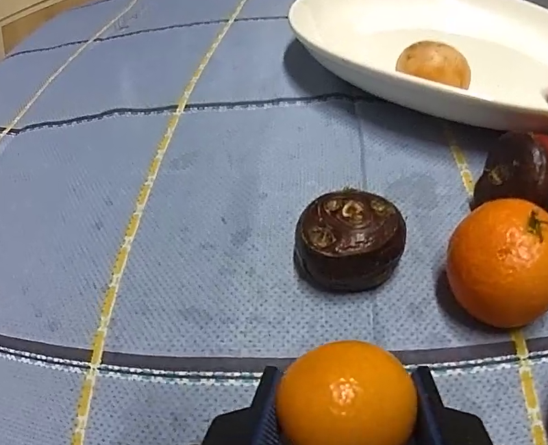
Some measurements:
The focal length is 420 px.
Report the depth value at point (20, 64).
about 39.1cm

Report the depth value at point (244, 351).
about 14.1cm

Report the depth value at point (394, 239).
about 14.4cm

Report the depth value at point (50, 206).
about 21.1cm

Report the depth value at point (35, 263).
about 18.3cm

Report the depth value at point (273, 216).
about 18.3cm

